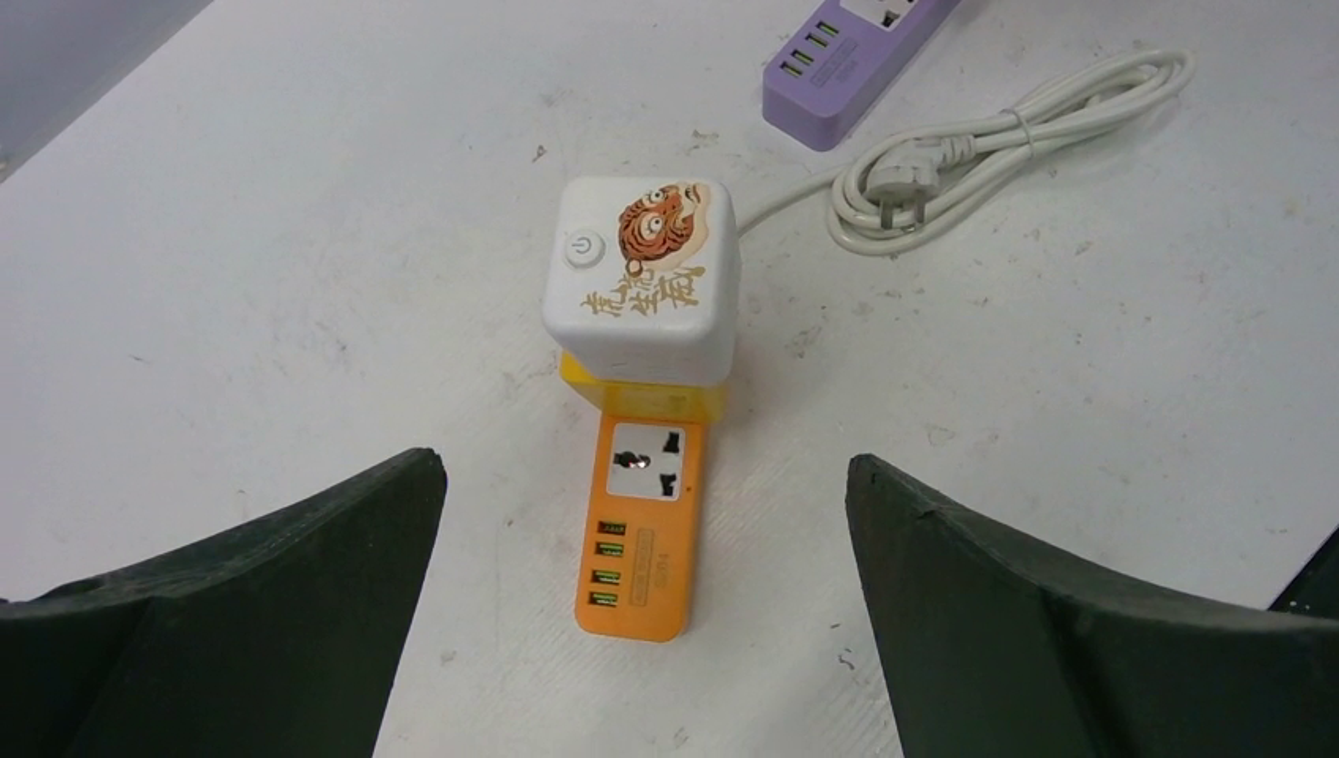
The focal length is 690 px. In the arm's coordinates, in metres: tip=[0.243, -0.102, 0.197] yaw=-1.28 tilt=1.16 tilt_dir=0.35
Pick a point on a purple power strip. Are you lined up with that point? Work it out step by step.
Purple power strip: at (858, 40)
Going straight down, the gripper lands at: (710, 527)
Error right in the image ≈ 0.083 m
Error up in the image ≈ 0.249 m
Image right, in the arm's axes = (cos(yaw), sin(yaw)) = (cos(-1.28), sin(-1.28)) = (0.287, -0.958)
Image up, in the arm's axes = (-sin(yaw), cos(yaw)) = (0.958, 0.287)
Move = error right × image right + error up × image up = 0.083 × (0.287, -0.958) + 0.249 × (0.958, 0.287) = (0.262, -0.008) m
Target = tip + move = (0.243, -0.102) + (0.262, -0.008) = (0.505, -0.110) m
Length of the move = √(0.262² + (-0.008)²) = 0.262 m
Lined up (within 0.02 m)? 0.262 ≥ 0.02, so no
